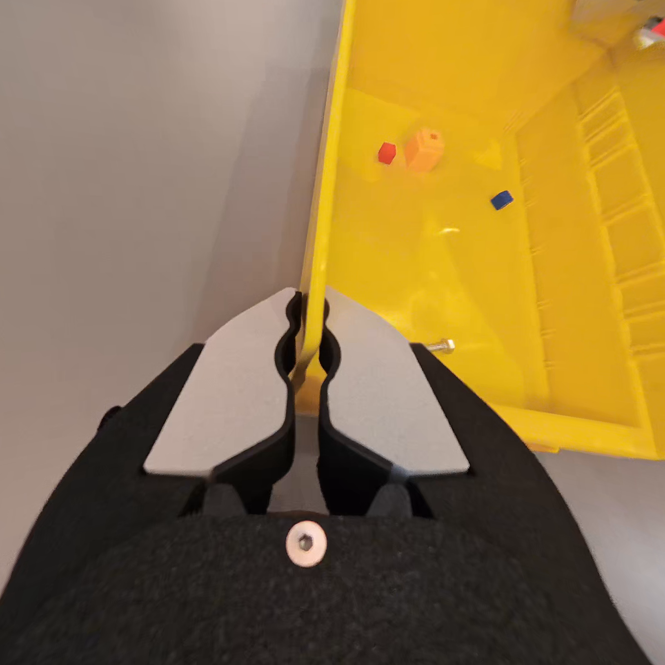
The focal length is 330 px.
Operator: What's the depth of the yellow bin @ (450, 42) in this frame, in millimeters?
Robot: 245
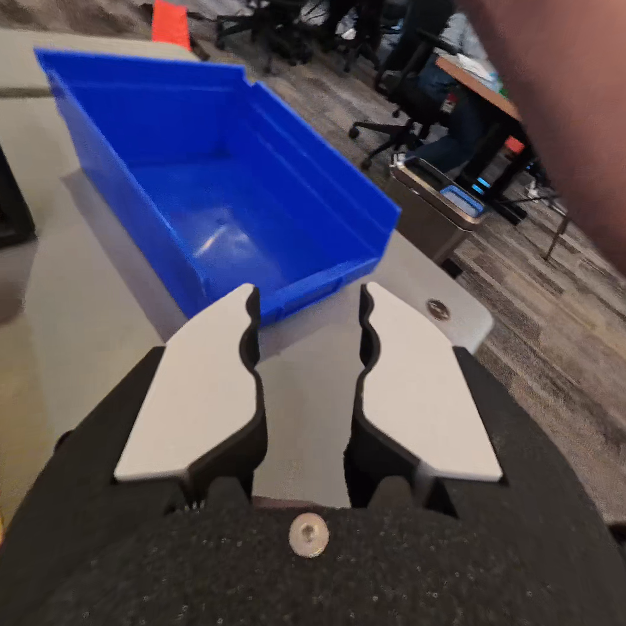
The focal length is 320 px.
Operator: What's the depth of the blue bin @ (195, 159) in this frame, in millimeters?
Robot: 423
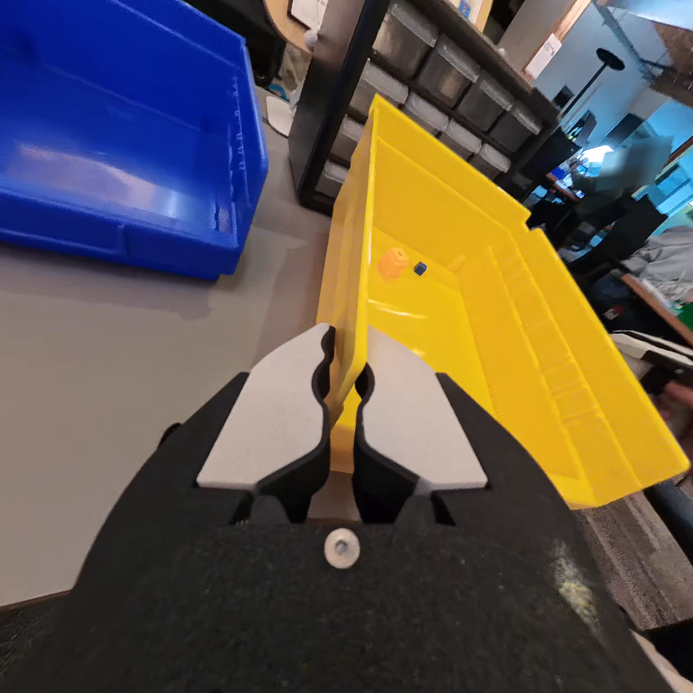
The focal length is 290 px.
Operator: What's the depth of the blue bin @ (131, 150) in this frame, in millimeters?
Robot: 276
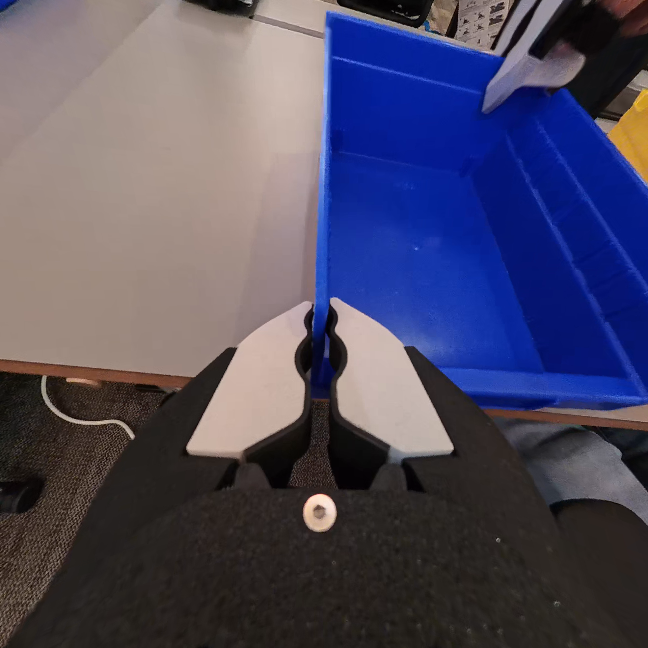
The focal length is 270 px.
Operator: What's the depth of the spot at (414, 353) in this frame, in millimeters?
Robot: 92
